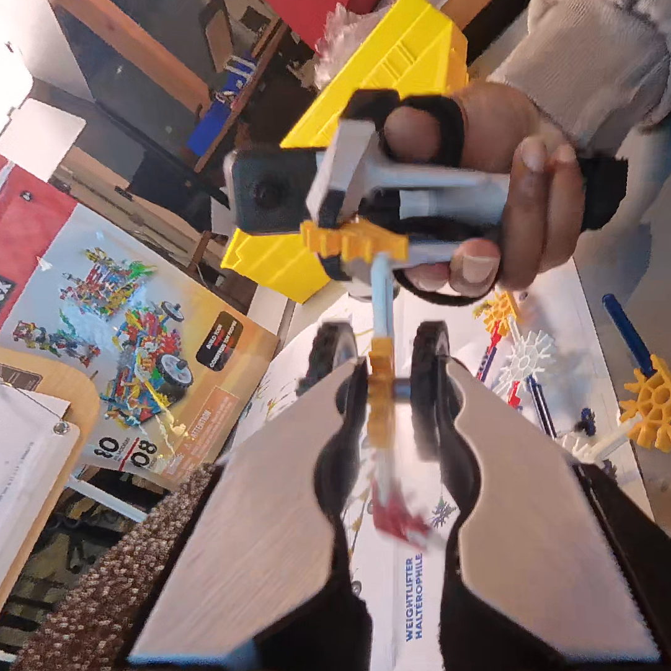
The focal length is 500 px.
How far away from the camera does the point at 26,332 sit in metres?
0.56

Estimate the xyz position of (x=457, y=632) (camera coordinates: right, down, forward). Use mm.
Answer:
(19, 46, 68)

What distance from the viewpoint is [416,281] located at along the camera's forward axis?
207 millimetres

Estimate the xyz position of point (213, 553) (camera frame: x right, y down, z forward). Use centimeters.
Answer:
(-1.8, 3.4, 7.6)

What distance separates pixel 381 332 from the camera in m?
0.15

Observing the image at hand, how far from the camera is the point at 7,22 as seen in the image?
0.64 metres

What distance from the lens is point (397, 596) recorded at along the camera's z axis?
25.2 cm

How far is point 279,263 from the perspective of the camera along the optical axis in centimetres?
60.1

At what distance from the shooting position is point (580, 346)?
0.809ft

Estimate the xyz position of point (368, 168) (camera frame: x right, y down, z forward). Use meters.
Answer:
(0.014, -0.055, 0.183)

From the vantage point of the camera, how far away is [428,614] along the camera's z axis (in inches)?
8.99

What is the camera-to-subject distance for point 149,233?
201.10 inches
